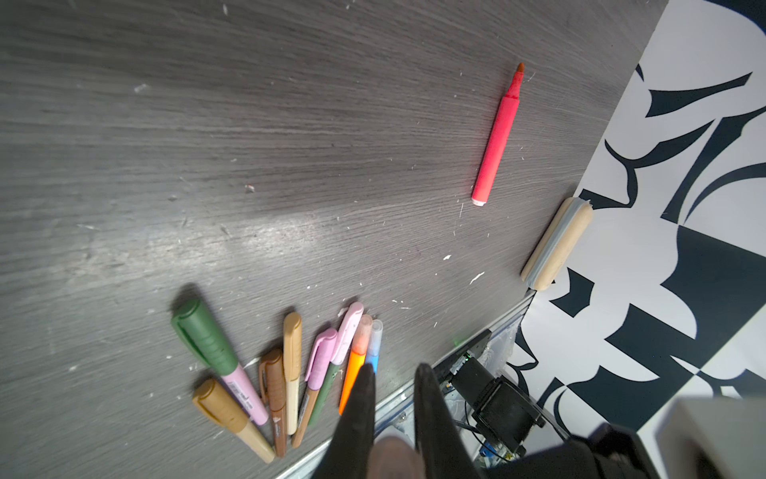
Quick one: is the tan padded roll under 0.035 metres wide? no
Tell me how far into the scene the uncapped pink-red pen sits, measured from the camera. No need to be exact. 0.25 metres
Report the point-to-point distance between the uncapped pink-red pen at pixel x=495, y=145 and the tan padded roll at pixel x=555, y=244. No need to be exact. 0.32 metres
